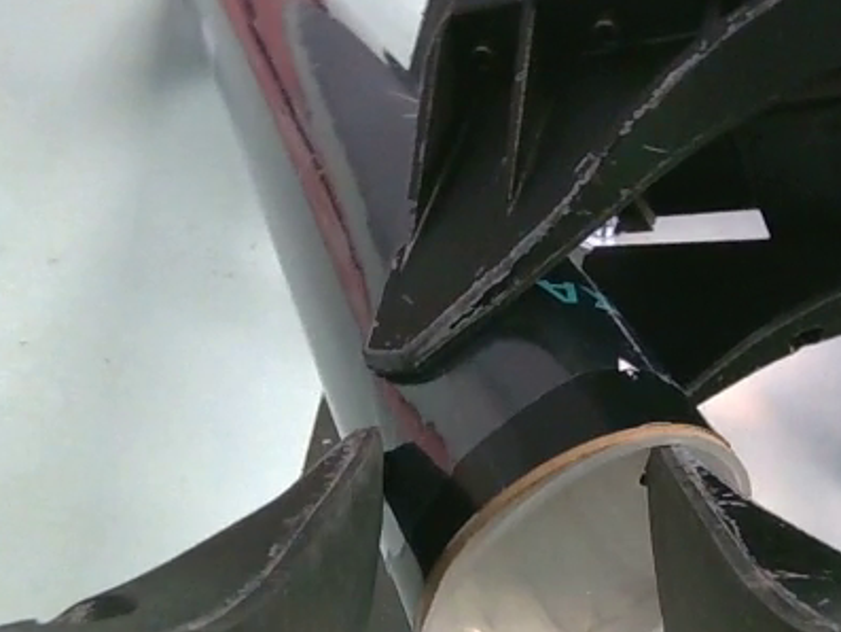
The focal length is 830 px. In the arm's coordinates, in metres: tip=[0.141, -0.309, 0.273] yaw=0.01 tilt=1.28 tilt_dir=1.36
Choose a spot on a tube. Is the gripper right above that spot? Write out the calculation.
Tube: pixel (318, 109)
Going straight down, the gripper lands at: (516, 431)
Gap right in the picture ≈ -0.014 m
Gap up in the picture ≈ 0.105 m
Picture right, in the arm's axes = (cos(yaw), sin(yaw)) = (cos(0.01), sin(0.01)) = (1.000, 0.010)
Picture up, in the arm's axes = (-sin(yaw), cos(yaw)) = (-0.010, 1.000)
Move = gap right · picture right + gap up · picture up = -0.014 · (1.000, 0.010) + 0.105 · (-0.010, 1.000) = (-0.015, 0.105) m
Goal = tip + move = (0.141, -0.309) + (-0.015, 0.105) = (0.126, -0.204) m
Length of the move = √((-0.015)² + 0.105²) = 0.106 m
Lined up (within 0.02 m)? 0.106 ≥ 0.02, so no
